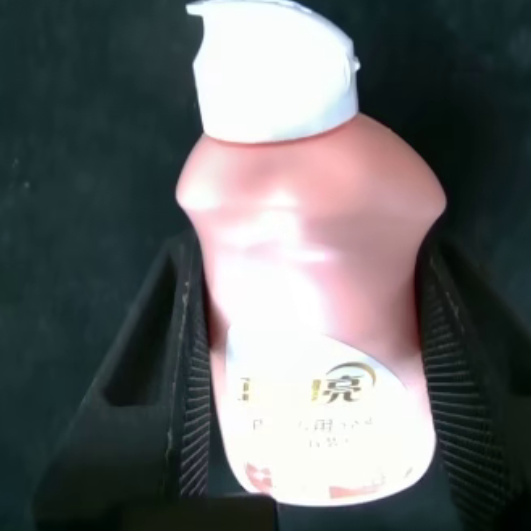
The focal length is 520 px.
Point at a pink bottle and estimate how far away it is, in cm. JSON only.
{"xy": [310, 196], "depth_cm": 8.8}
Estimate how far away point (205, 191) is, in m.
0.090
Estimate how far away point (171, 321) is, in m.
0.091
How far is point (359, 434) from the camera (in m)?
0.116
